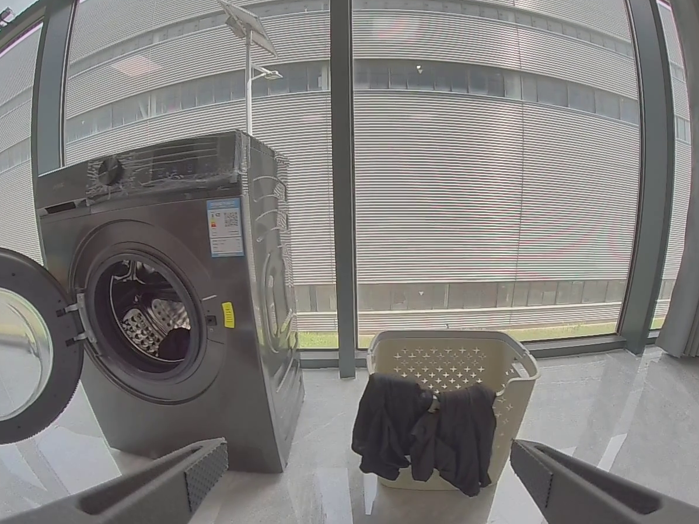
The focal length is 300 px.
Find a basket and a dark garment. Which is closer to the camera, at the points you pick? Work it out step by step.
Basket: at (443, 360), depth ≈ 81.8 cm
Dark garment: at (392, 404), depth ≈ 56.5 cm
Comparison: 56.5 < 81.8
Closer: dark garment
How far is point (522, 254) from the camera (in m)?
1.224
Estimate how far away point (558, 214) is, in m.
1.166
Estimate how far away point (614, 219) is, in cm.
116.6
